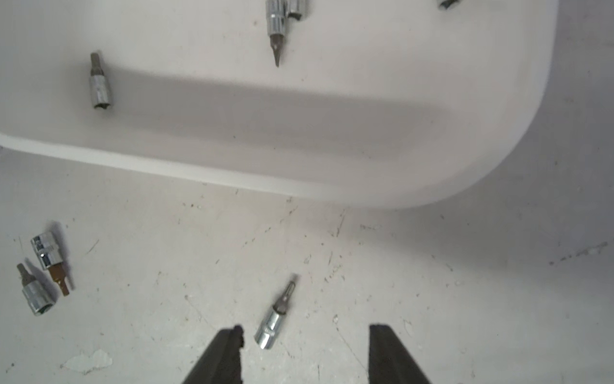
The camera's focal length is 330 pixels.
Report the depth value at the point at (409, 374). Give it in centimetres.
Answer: 8 cm
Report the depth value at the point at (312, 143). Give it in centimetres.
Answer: 18 cm
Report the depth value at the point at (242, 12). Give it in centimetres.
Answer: 18 cm
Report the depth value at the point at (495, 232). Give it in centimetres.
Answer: 16 cm
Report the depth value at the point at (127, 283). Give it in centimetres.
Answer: 20 cm
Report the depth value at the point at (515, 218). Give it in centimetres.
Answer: 16 cm
